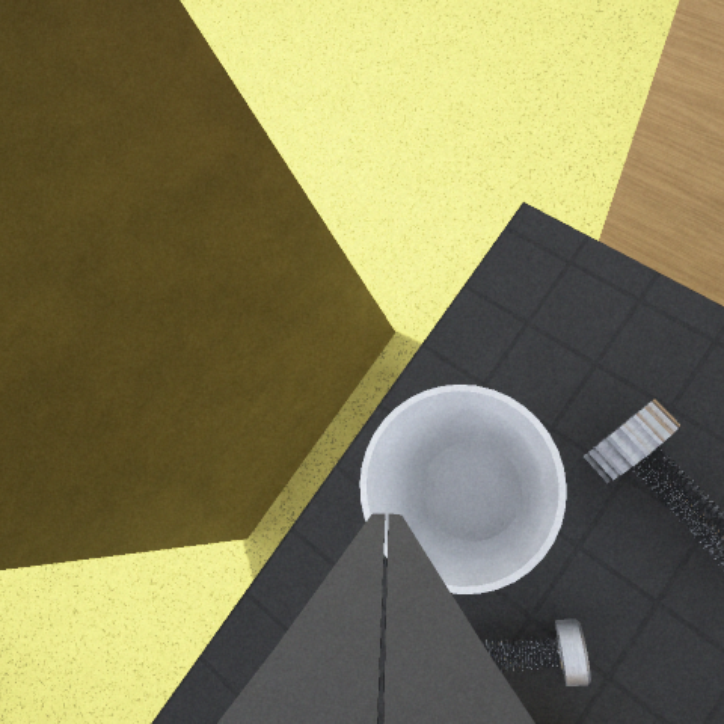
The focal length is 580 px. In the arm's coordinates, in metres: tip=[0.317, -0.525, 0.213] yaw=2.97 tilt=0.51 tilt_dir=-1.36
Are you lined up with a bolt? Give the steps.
Bolt: at (548, 653)
Going straight down, the gripper lands at: (454, 512)
Offset right in the image ≈ 0.049 m
Offset up in the image ≈ -0.067 m
Image right, in the arm's axes = (cos(yaw), sin(yaw)) = (cos(2.97), sin(2.97)) = (-0.985, 0.171)
Image up, in the arm's axes = (-sin(yaw), cos(yaw)) = (-0.171, -0.985)
Move = offset right * image right + offset up * image up = 0.049 * (-0.985, 0.171) + (-0.067) * (-0.171, -0.985) = (-0.037, 0.074) m
Target = tip + move = (0.317, -0.525) + (-0.037, 0.074) = (0.280, -0.451) m
Distance to move = sqrt((-0.037)^2 + 0.074^2) = 0.083 m
Lined up (within 0.02 m)? 0.083 >= 0.02, so no
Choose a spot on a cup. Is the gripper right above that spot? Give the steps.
Cup: at (468, 483)
Going straight down, the gripper lands at: (454, 512)
Offset right in the image ≈ 0.007 m
Offset up in the image ≈ 0.016 m
Image right, in the arm's axes = (cos(yaw), sin(yaw)) = (cos(2.97), sin(2.97)) = (-0.985, 0.171)
Image up, in the arm's axes = (-sin(yaw), cos(yaw)) = (-0.171, -0.985)
Move = offset right * image right + offset up * image up = 0.007 * (-0.985, 0.171) + 0.016 * (-0.171, -0.985) = (-0.010, -0.015) m
Target = tip + move = (0.317, -0.525) + (-0.010, -0.015) = (0.307, -0.540) m
Distance to move = sqrt((-0.010)^2 + (-0.015)^2) = 0.018 m
Lined up (within 0.02 m)? 0.018 < 0.02, so yes
